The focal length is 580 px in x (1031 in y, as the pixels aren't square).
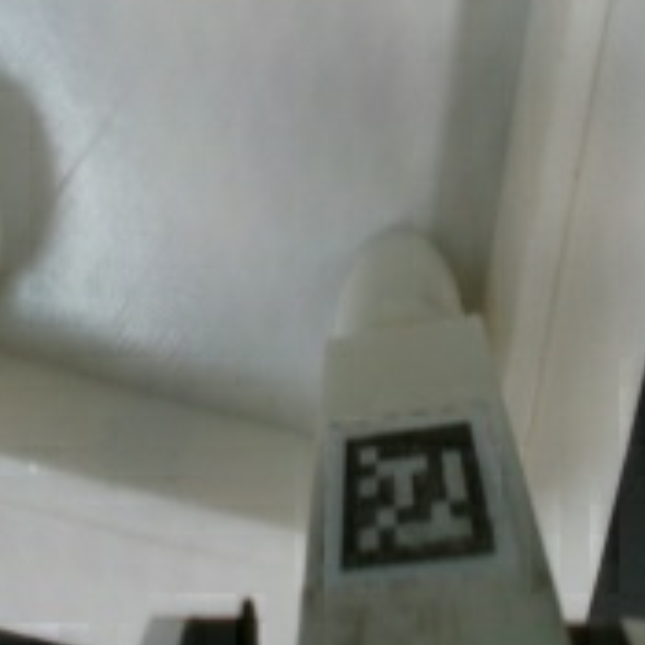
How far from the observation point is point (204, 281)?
0.470 feet

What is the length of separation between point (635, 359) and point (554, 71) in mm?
37

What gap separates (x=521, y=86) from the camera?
12.4cm

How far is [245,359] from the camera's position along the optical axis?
0.15 metres

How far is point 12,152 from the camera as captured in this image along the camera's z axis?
140 mm

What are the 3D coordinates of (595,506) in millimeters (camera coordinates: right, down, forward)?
(58, 22, 121)

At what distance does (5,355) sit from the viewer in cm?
15.1

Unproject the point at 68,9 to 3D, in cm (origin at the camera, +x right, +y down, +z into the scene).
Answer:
(-5.5, -3.8, 13.3)

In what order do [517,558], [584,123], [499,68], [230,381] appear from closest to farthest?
[517,558] → [584,123] → [499,68] → [230,381]

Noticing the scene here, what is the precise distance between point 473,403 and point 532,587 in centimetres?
3.1

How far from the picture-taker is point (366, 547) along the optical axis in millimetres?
69

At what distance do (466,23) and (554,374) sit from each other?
0.153 ft

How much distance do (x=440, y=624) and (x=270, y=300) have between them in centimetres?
8.9

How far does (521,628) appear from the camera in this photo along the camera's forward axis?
0.06 meters

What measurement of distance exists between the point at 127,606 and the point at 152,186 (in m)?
0.06

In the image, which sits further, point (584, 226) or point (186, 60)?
point (186, 60)

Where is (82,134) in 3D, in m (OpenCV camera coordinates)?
(-0.055, -0.024, 0.138)

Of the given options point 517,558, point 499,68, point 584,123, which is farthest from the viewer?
point 499,68

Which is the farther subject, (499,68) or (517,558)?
(499,68)

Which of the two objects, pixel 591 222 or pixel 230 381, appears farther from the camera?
pixel 230 381

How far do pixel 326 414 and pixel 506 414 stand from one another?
0.094 feet

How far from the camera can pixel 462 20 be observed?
12.6 centimetres

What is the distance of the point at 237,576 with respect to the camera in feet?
0.44
